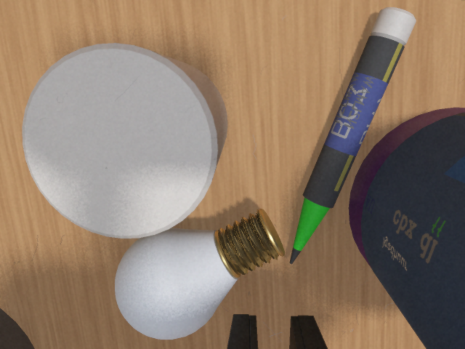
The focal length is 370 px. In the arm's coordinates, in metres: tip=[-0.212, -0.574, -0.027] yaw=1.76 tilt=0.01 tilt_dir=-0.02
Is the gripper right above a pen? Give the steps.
Pen: pixel (353, 119)
Going straight down, the gripper lands at: (266, 280)
Offset right in the picture ≈ 0.025 m
Offset up in the picture ≈ 0.061 m
Picture right, in the arm's axes = (cos(yaw), sin(yaw)) = (cos(1.76), sin(1.76)) = (-0.188, 0.982)
Picture up, in the arm's axes = (-sin(yaw), cos(yaw)) = (-0.982, -0.188)
Move = offset right × picture right + offset up × picture up = 0.025 × (-0.188, 0.982) + 0.061 × (-0.982, -0.188) = (-0.065, 0.013) m
Goal = tip + move = (-0.212, -0.574) + (-0.065, 0.013) = (-0.277, -0.561) m
Distance to move = √((-0.065)² + 0.013²) = 0.066 m
Lined up (within 0.02 m)? 0.066 ≥ 0.02, so no
